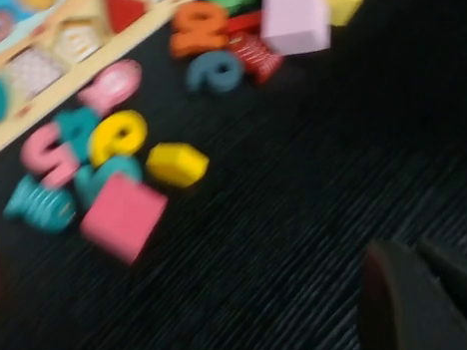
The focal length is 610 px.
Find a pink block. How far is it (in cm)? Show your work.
Position in the image: (121, 219)
Opposite edges: (95, 200), (150, 231)
Size in the image = √((150 − 95)² + (231 − 200)²) = 63 px
True size ≈ 3.8 cm
Depth = focal length × true size ÷ size in the image = 610 × 3.8 ÷ 63 = 36.8 cm
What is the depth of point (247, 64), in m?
0.44
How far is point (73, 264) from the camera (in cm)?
38.7
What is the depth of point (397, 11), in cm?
47.3
